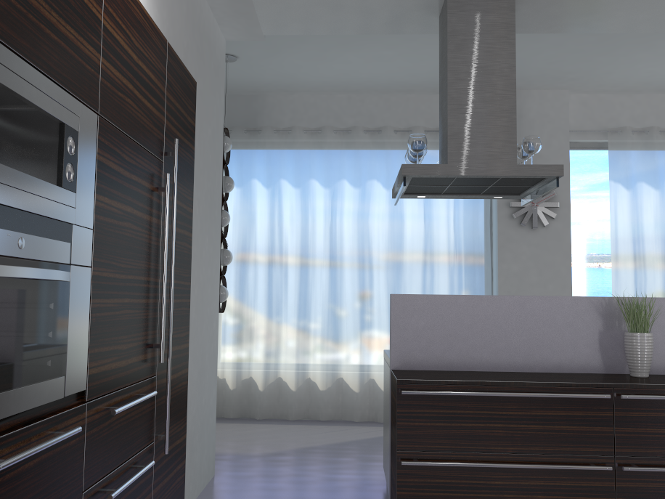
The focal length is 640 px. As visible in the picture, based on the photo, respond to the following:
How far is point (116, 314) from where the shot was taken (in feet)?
8.04

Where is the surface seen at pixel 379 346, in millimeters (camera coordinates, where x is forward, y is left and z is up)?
(6742, -489, -1017)

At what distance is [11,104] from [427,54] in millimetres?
4519

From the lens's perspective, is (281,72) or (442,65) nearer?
(442,65)

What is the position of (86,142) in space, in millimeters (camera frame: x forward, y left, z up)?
(2149, 829, 362)

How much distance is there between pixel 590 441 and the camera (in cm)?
329

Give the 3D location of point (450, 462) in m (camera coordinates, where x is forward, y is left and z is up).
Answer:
(3.27, -0.60, -1.07)

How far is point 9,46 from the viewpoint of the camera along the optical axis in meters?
1.66

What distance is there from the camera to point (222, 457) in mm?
5090

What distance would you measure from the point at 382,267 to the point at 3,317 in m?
5.32

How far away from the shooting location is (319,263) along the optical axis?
22.4ft

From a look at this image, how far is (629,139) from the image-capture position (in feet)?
22.4

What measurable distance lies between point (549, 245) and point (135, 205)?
5084mm

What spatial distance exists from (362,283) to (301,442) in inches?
72.3

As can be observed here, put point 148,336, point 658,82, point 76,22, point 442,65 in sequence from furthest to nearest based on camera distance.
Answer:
point 658,82, point 442,65, point 148,336, point 76,22

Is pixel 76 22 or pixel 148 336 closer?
pixel 76 22

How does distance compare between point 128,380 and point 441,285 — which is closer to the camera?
point 128,380

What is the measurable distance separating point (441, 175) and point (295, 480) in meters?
2.33

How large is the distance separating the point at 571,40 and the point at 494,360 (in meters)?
3.19

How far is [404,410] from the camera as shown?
3331 mm

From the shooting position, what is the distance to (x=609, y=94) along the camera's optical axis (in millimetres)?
6968

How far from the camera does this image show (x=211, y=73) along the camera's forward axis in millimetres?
4367

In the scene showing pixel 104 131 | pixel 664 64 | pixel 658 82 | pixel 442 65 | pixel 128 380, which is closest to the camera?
pixel 104 131
